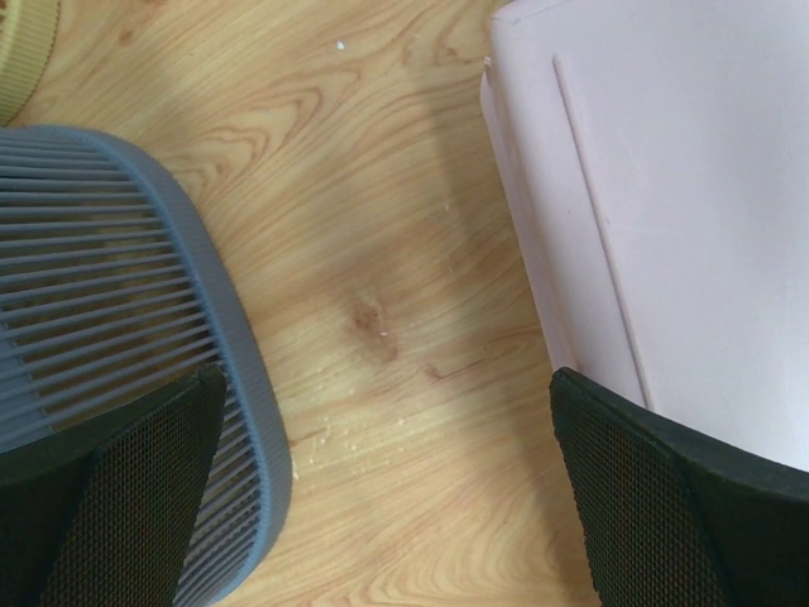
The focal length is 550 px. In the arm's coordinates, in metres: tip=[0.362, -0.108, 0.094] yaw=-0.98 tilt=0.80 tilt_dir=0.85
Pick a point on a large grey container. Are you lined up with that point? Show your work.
Large grey container: pixel (38, 291)
Where the gripper would land if lowered vertically: (438, 333)
Gap right in the picture ≈ -0.109 m
Gap up in the picture ≈ 0.020 m
Picture right, in the arm's axes = (cos(yaw), sin(yaw)) = (cos(-0.98), sin(-0.98)) = (0.557, -0.830)
Picture up, in the arm's axes = (-sin(yaw), cos(yaw)) = (0.830, 0.557)
Move = gap right · picture right + gap up · picture up = -0.109 · (0.557, -0.830) + 0.020 · (0.830, 0.557) = (-0.044, 0.102) m
Goal = tip + move = (0.362, -0.108) + (-0.044, 0.102) = (0.318, -0.006) m
Distance to move = √((-0.044)² + 0.102²) = 0.111 m
Lined up (within 0.02 m)? 0.111 ≥ 0.02, so no
